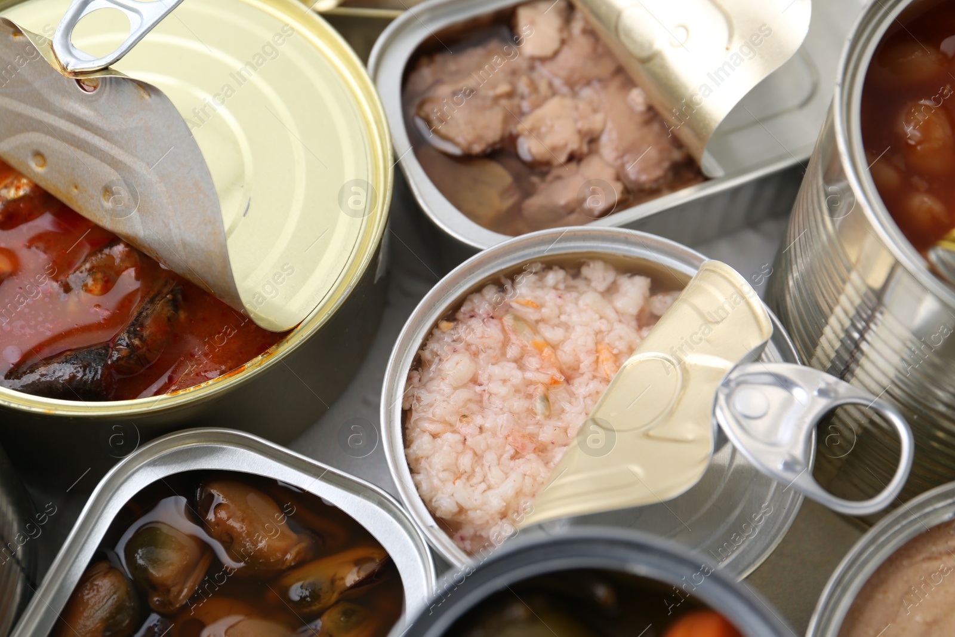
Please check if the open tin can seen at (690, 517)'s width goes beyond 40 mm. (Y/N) Y
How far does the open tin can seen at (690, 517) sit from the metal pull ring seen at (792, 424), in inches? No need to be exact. 2 in
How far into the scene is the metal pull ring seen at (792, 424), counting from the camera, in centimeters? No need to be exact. 20 cm
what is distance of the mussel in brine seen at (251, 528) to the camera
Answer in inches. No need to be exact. 10 in
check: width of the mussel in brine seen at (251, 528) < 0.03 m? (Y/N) Y
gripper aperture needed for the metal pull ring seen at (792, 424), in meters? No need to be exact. 0.02 m
